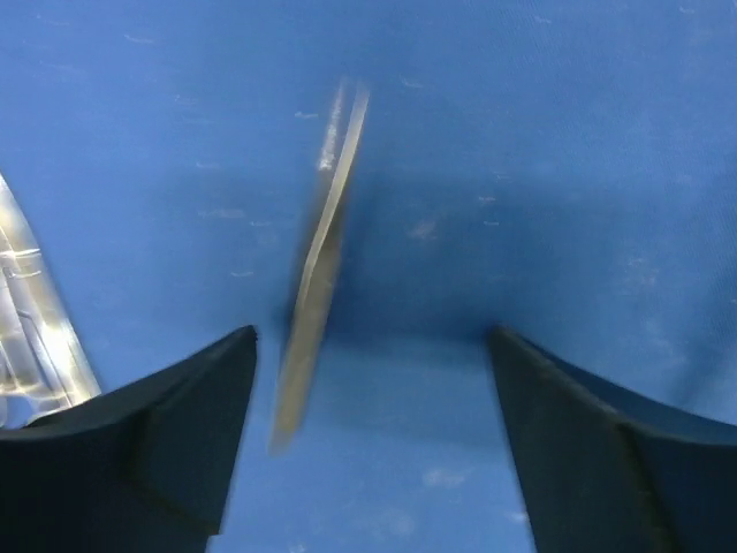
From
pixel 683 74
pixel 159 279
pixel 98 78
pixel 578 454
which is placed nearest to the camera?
pixel 578 454

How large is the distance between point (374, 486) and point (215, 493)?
0.295ft

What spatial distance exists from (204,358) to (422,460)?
0.102 m

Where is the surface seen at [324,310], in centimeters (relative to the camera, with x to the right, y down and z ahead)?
(-1.9, 0.9, 15.8)

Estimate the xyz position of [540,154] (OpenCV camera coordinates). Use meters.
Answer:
(0.046, -0.036, 0.127)

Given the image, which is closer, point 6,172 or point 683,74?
point 683,74

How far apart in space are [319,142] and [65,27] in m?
0.084

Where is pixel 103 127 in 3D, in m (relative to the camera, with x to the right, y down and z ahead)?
(-0.089, -0.051, 0.145)

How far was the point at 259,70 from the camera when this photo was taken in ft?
0.428

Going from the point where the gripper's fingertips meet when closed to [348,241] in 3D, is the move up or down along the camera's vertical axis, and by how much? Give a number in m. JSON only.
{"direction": "up", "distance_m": 0.032}

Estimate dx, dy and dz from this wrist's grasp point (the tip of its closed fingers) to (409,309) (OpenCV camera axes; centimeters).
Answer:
(1.2, -0.9, 0.3)

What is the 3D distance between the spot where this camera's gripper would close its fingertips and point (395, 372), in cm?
2.2

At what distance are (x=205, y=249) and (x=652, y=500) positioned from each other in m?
0.142

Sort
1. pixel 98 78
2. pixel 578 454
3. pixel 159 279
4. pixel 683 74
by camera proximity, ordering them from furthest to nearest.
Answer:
pixel 159 279 > pixel 98 78 > pixel 683 74 > pixel 578 454

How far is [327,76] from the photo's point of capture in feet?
0.420

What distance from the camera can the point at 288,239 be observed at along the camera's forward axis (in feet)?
0.492

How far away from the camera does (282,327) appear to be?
0.164 metres

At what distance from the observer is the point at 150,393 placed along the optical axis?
0.090m

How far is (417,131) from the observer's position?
0.426ft

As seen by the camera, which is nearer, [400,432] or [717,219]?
[717,219]

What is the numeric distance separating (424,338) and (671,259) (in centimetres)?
7.9

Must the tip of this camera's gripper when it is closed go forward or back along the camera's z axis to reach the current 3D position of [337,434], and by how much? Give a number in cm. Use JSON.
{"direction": "forward", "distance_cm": 3.0}

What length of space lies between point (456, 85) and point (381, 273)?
0.061 m

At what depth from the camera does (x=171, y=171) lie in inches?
5.80

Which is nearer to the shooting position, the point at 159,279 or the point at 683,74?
the point at 683,74

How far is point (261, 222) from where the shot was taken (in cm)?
14.9

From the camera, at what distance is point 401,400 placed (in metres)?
0.168
